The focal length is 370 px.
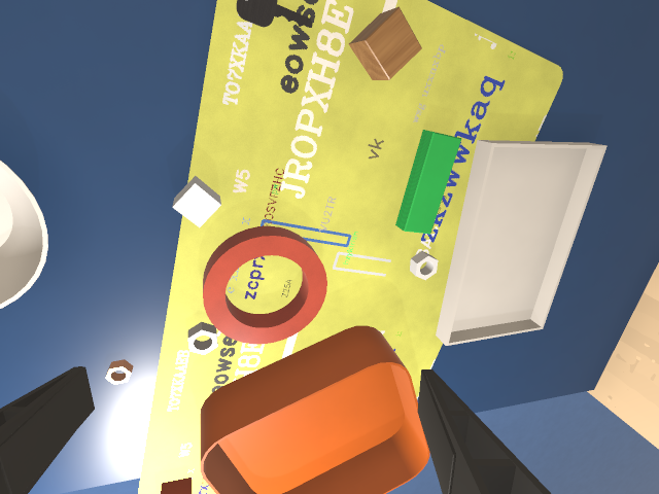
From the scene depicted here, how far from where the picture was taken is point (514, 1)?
32.5 cm

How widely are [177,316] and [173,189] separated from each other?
0.12 metres

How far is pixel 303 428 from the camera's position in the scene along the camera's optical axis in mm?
450

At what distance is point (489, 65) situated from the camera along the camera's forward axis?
13.33 inches

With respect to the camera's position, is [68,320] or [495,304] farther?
[495,304]

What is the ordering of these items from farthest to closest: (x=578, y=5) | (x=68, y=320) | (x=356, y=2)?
(x=578, y=5)
(x=68, y=320)
(x=356, y=2)

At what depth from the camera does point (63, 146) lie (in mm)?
266

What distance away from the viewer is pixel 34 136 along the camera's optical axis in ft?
0.85

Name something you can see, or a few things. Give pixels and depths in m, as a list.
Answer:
- block (385, 44): 0.270 m
- key (267, 12): 0.266 m
- nut (203, 345): 0.356 m
- cube (197, 202): 0.283 m

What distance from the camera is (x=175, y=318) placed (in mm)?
343

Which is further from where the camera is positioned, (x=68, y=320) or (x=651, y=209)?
(x=651, y=209)

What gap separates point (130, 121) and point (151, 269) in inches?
4.82

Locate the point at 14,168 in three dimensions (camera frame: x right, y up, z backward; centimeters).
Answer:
(-22.5, 5.6, -26.2)

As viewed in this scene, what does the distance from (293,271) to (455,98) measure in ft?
0.73

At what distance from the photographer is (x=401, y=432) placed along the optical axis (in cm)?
50.4

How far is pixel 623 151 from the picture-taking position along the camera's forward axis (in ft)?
1.44

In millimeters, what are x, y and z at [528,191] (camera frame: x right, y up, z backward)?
(222, 62, -410)

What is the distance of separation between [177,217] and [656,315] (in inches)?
26.75
